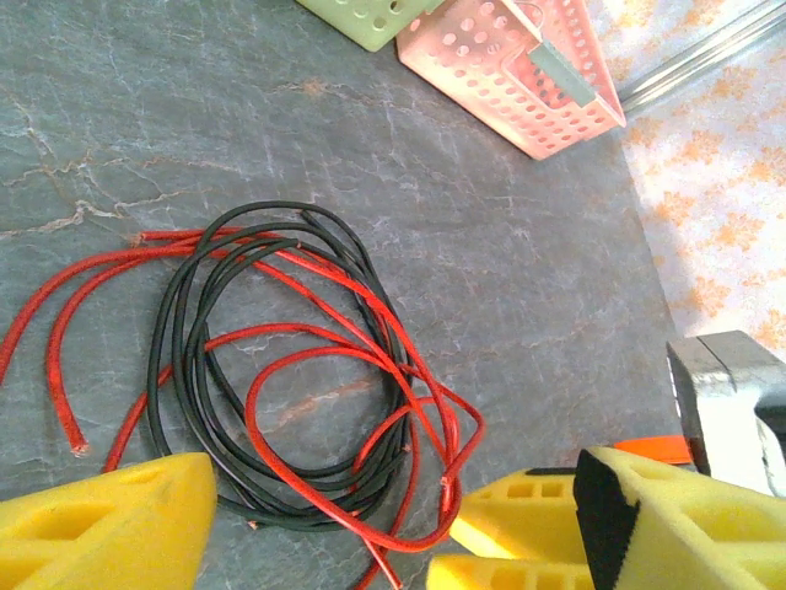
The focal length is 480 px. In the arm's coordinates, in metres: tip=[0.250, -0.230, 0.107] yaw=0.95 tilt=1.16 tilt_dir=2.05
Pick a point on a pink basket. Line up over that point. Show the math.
Pink basket: at (473, 48)
Going straight down, the gripper lands at: (183, 508)
Offset right in the image ≈ 0.120 m
Offset up in the image ≈ 0.296 m
Image right, in the arm's axes = (cos(yaw), sin(yaw)) = (cos(0.95), sin(0.95)) = (0.582, 0.813)
Image up, in the arm's axes = (-sin(yaw), cos(yaw)) = (-0.813, 0.582)
Move = offset right × image right + offset up × image up = 0.120 × (0.582, 0.813) + 0.296 × (-0.813, 0.582) = (-0.171, 0.270) m
New position = tip + move = (0.250, -0.230) + (-0.171, 0.270) = (0.079, 0.040) m
Distance to move = √((-0.171)² + 0.270²) = 0.320 m
Lined up before moving (within 0.02 m)? 0.320 ≥ 0.02, so no
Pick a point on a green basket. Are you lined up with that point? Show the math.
Green basket: at (370, 23)
Going straight down, the gripper lands at: (183, 508)
Offset right in the image ≈ 0.050 m
Offset up in the image ≈ 0.279 m
Image right, in the arm's axes = (cos(yaw), sin(yaw)) = (cos(0.95), sin(0.95)) = (0.582, 0.813)
Image up, in the arm's axes = (-sin(yaw), cos(yaw)) = (-0.813, 0.582)
Move = offset right × image right + offset up × image up = 0.050 × (0.582, 0.813) + 0.279 × (-0.813, 0.582) = (-0.198, 0.203) m
New position = tip + move = (0.250, -0.230) + (-0.198, 0.203) = (0.052, -0.027) m
Distance to move = √((-0.198)² + 0.203²) = 0.284 m
Lined up (within 0.02 m)? 0.284 ≥ 0.02, so no
